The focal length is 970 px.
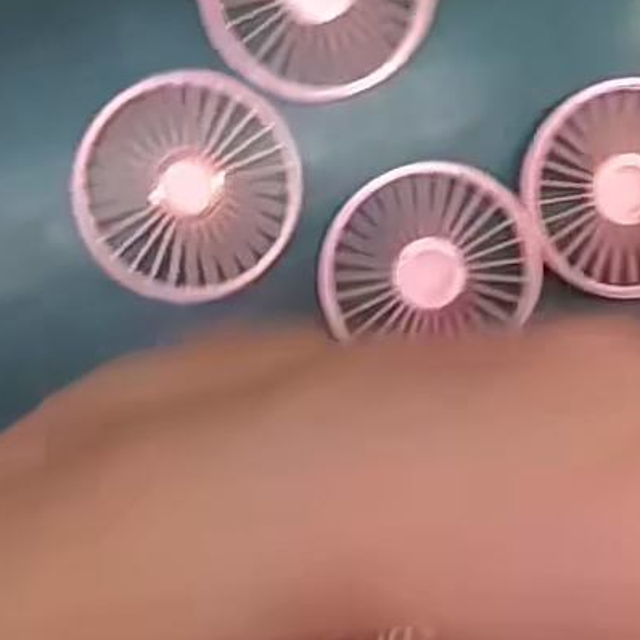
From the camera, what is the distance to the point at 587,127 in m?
0.399

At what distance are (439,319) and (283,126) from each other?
0.103 m

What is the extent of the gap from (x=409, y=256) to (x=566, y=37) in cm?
11.2

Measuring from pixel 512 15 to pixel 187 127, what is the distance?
0.140m

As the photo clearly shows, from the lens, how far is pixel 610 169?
15.77 inches

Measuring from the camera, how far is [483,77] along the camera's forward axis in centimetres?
39.6

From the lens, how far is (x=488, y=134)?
1.315 feet

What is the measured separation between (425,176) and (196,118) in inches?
3.75

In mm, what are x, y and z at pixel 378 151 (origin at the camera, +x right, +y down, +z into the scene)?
(24, -69, 395)

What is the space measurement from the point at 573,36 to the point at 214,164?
0.159 m

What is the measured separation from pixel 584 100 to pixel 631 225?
56 mm

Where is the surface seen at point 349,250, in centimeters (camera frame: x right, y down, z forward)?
(1.2, -2.9, 39.9)

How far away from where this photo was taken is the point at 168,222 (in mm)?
384

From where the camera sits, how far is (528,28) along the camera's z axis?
395mm

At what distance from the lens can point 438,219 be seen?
399 millimetres

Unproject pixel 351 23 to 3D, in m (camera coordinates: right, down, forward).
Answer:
(0.013, -0.119, 0.387)

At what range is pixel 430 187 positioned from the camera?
1.302 ft

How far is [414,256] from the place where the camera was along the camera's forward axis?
0.400 m
